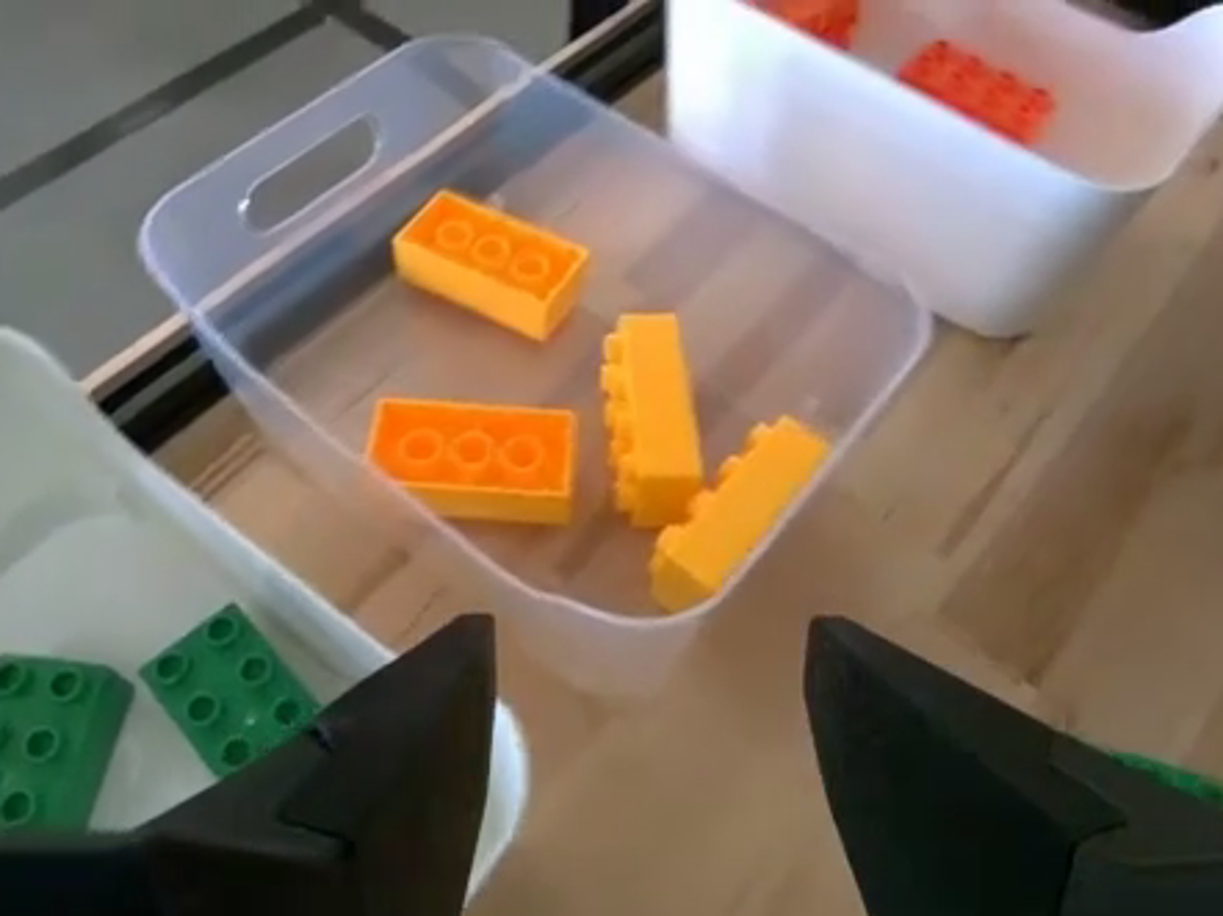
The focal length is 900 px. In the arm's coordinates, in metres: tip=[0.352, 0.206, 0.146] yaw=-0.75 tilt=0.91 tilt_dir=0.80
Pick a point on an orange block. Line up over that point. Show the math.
Orange block: pixel (1011, 106)
Going straight down, the gripper lands at: (609, 889)
Gap right in the picture ≈ 0.179 m
Gap up in the picture ≈ 0.308 m
Picture right, in the arm's axes = (cos(yaw), sin(yaw)) = (cos(-0.75), sin(-0.75)) = (0.732, -0.682)
Picture up, in the arm's axes = (-sin(yaw), cos(yaw)) = (0.682, 0.732)
Move = gap right · picture right + gap up · picture up = 0.179 · (0.732, -0.682) + 0.308 · (0.682, 0.732) = (0.341, 0.103) m
New position = tip + move = (0.352, 0.206) + (0.341, 0.103) = (0.693, 0.309) m
Distance to move = √(0.341² + 0.103²) = 0.356 m
Lined up before moving (within 0.02 m)? 0.356 ≥ 0.02, so no
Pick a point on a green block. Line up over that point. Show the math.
Green block: pixel (45, 720)
Going straight down, the gripper lands at: (609, 889)
Gap right in the picture ≈ -0.155 m
Gap up in the picture ≈ 0.039 m
Picture right, in the arm's axes = (cos(yaw), sin(yaw)) = (cos(-0.75), sin(-0.75)) = (0.732, -0.682)
Picture up, in the arm's axes = (-sin(yaw), cos(yaw)) = (0.682, 0.732)
Move = gap right · picture right + gap up · picture up = -0.155 · (0.732, -0.682) + 0.039 · (0.682, 0.732) = (-0.087, 0.134) m
New position = tip + move = (0.352, 0.206) + (-0.087, 0.134) = (0.265, 0.340) m
Distance to move = √((-0.087)² + 0.134²) = 0.160 m
Lined up before moving (within 0.02 m)? 0.160 ≥ 0.02, so no
